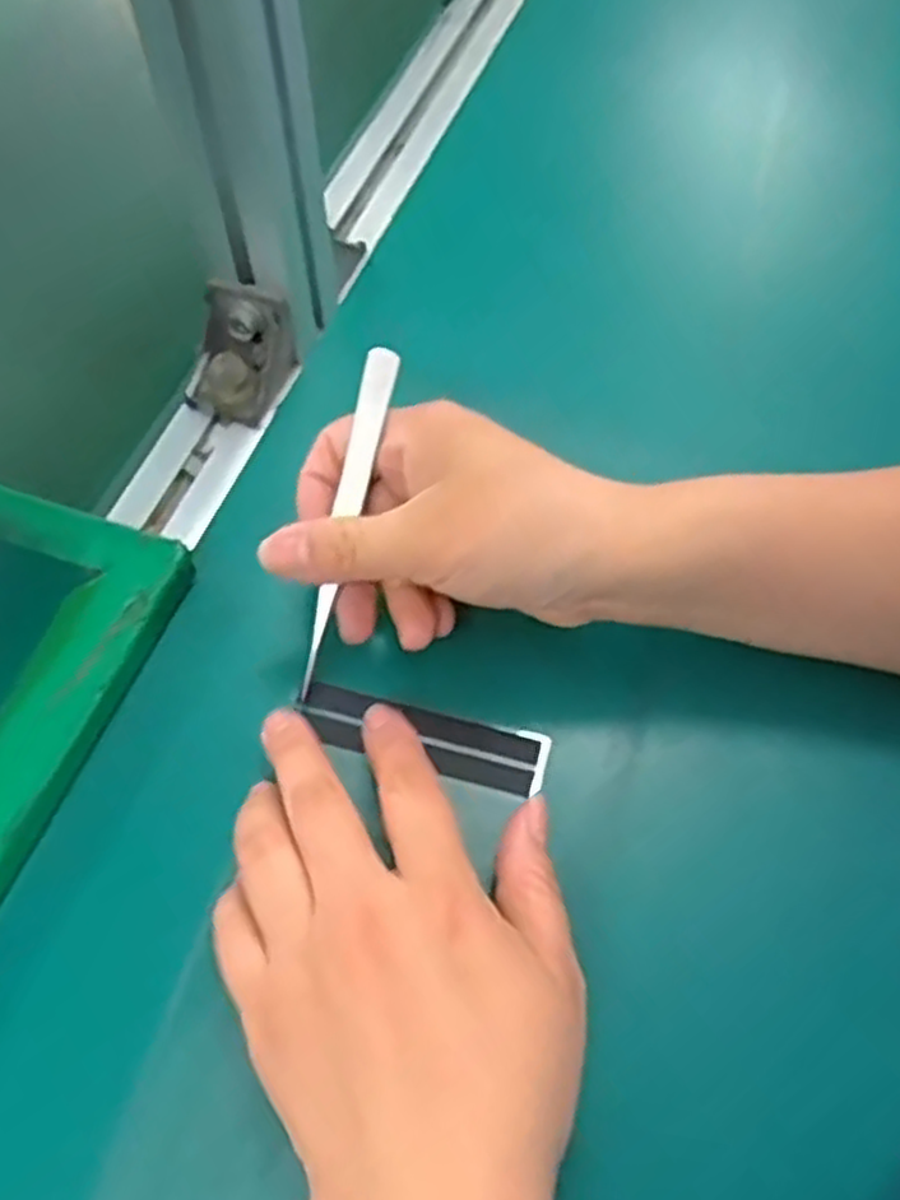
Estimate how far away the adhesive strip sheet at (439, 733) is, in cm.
33.3
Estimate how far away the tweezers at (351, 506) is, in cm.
32.4
